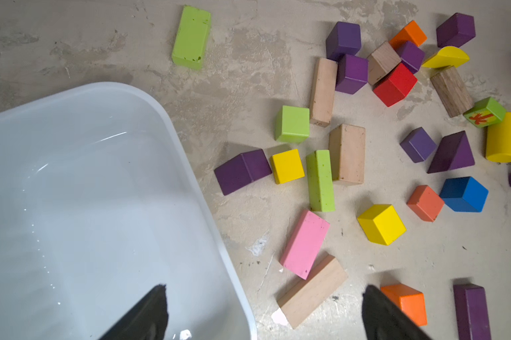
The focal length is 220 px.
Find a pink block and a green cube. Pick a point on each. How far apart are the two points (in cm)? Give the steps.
Pink block: at (311, 230), depth ≈ 23.1 cm
Green cube: at (188, 51), depth ≈ 23.5 cm
Gap across the image ≈ 21.6 cm
Depth gap = 23.5 - 23.1 = 0.4 cm
Distance = √(gap across the image² + depth gap²) = √(21.6² + 0.4²) = 21.6 cm
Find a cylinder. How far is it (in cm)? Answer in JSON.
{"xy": [502, 141], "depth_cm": 28.8}
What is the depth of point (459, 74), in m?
0.312
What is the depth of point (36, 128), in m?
0.173
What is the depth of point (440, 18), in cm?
31.9
